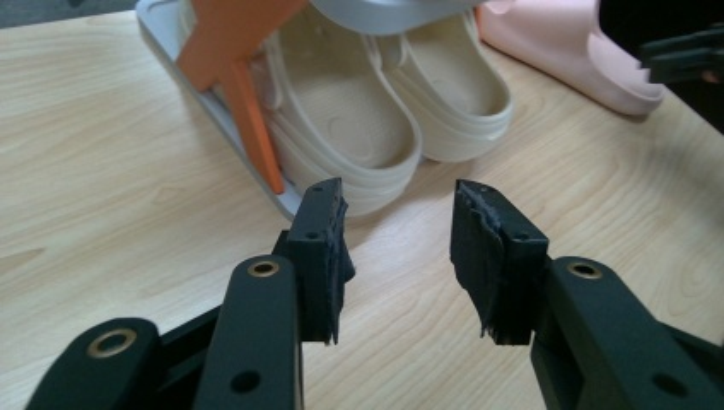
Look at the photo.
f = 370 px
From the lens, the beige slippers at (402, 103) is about 25.6 centimetres away.
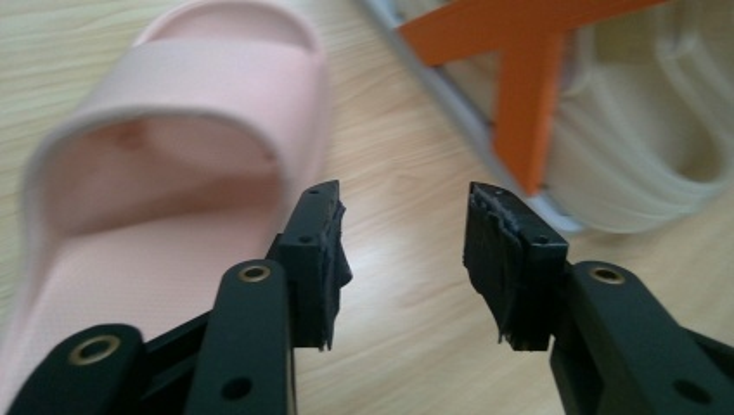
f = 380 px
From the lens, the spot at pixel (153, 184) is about 17.6 centimetres away.
